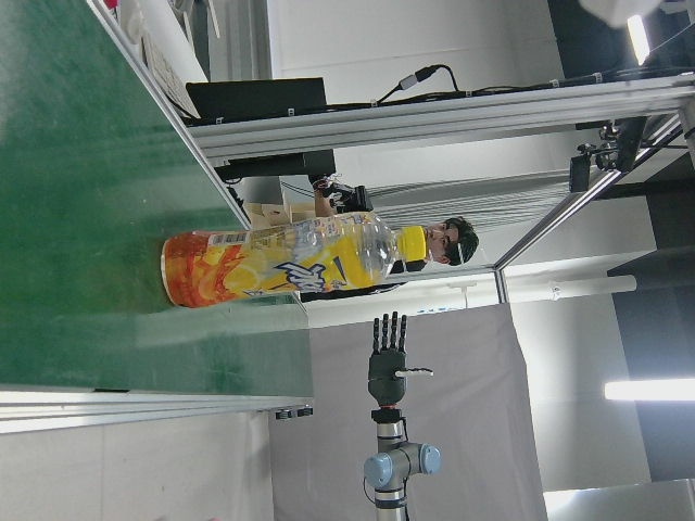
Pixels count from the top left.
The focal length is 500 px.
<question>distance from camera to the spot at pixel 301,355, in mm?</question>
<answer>Its depth is about 1356 mm.</answer>
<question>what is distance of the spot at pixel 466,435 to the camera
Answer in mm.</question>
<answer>It's about 1765 mm away.</answer>
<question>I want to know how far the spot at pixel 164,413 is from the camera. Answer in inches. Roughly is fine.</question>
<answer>Its depth is about 16 in.</answer>
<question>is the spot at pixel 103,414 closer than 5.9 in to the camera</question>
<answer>no</answer>
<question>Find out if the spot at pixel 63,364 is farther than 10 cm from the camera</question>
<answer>yes</answer>
